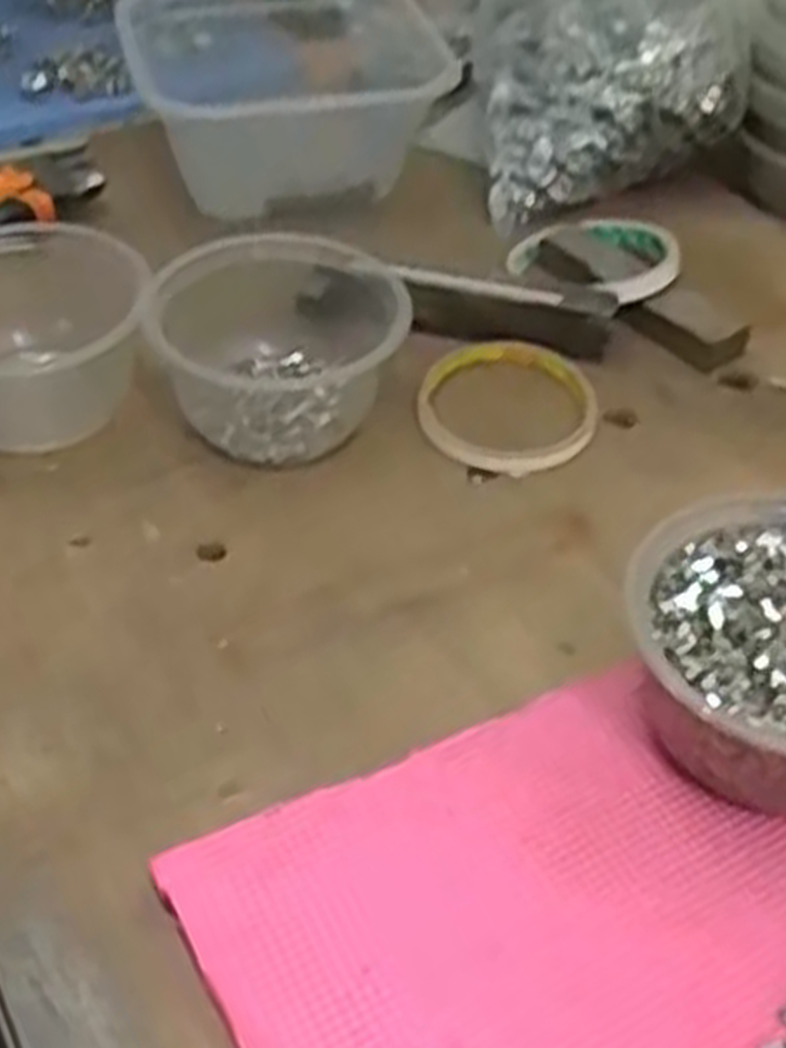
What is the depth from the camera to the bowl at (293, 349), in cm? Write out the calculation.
Edge pixels: (141, 325), (411, 325)
Real size across the view ~ 12.6 cm
Apparent size = 411 - 141 = 270 px
Focal length ~ 1320 px
Distance from the camera = focal length * real size / apparent size = 1320 * 12.6 / 270 = 61.6 cm
